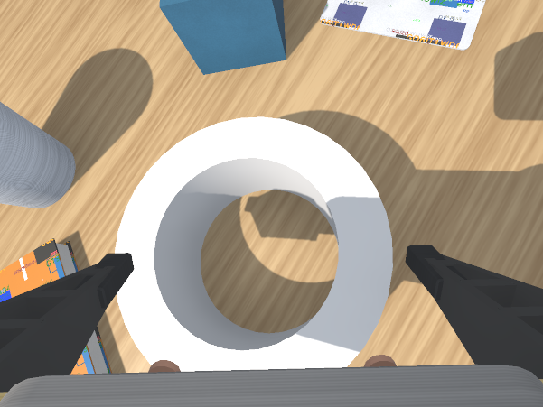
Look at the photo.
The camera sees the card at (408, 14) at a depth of 0.193 metres.
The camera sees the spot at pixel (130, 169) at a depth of 0.207 metres.
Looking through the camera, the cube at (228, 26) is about 0.176 metres away.
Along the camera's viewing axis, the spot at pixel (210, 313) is 0.162 metres out.
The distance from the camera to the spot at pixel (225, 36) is 0.182 metres.
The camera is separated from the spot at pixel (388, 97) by 0.184 metres.
